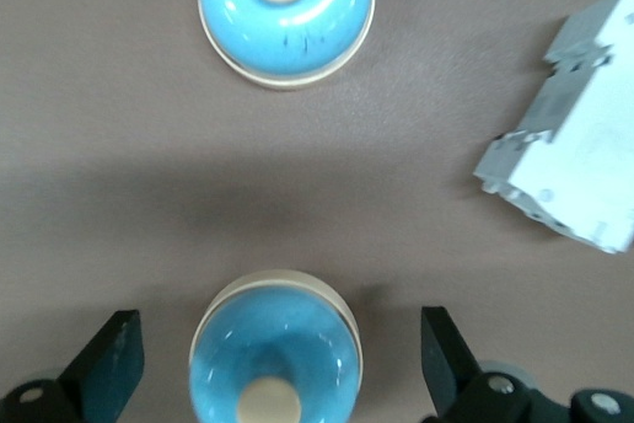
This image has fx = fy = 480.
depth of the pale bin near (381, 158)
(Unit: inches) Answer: I don't see any pale bin in this image.
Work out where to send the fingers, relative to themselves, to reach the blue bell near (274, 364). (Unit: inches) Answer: 0.0 inches left, 0.3 inches down, 0.7 inches back.
